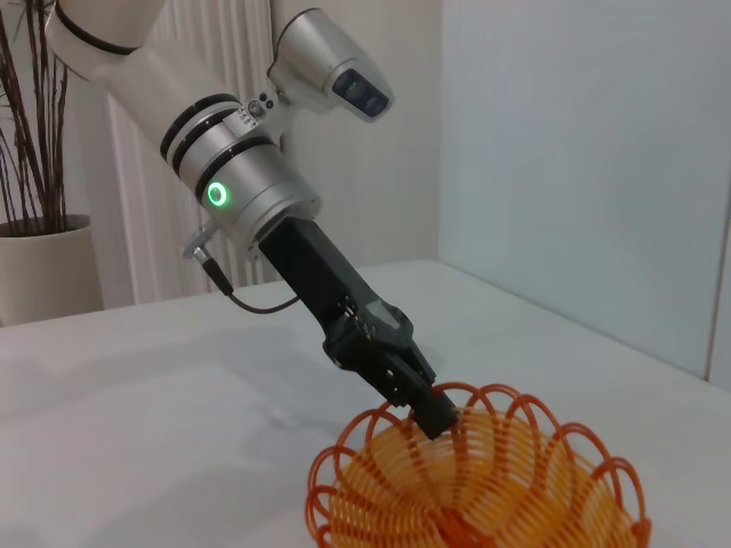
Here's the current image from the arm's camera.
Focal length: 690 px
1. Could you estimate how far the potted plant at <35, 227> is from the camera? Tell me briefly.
Close to 228.7 centimetres.
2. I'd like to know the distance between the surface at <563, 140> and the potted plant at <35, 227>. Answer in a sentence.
They're about 207.9 centimetres apart.
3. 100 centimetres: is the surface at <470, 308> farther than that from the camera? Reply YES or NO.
NO.
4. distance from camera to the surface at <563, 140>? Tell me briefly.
Somewhere near 65.0 centimetres.
